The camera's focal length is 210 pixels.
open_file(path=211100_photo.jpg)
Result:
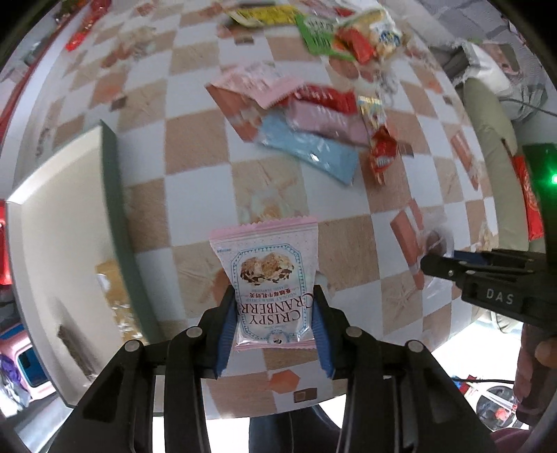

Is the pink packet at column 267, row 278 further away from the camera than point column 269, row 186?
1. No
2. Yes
1.
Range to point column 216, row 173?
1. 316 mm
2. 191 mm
2.
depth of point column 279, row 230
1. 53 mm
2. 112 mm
2.
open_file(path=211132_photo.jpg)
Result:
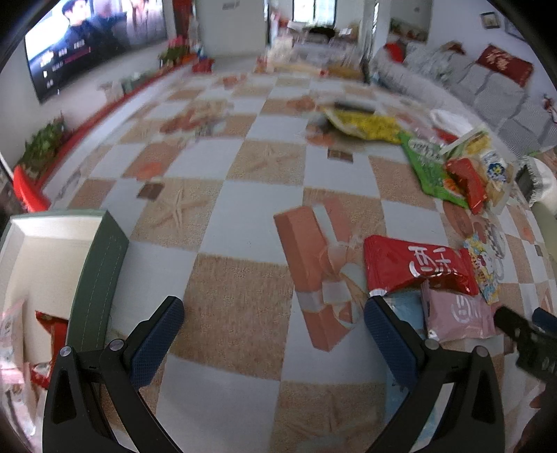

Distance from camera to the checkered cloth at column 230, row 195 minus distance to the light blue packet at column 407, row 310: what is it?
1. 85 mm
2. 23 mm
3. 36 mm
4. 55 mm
4.
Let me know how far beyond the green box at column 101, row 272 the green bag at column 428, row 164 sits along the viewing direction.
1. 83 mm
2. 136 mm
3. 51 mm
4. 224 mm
1.
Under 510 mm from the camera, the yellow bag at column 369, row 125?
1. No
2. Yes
2.
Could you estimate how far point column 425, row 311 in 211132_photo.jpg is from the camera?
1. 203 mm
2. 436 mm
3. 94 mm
3.
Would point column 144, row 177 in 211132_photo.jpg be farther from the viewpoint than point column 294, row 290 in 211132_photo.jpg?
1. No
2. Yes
2.
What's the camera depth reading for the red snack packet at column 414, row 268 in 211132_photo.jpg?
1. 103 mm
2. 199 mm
1.
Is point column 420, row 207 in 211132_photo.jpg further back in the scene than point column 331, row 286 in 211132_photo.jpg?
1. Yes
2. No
1.
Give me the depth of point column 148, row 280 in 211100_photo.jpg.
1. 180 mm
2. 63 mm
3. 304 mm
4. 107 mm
1.
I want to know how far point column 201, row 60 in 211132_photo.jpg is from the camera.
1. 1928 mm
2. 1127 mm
1.
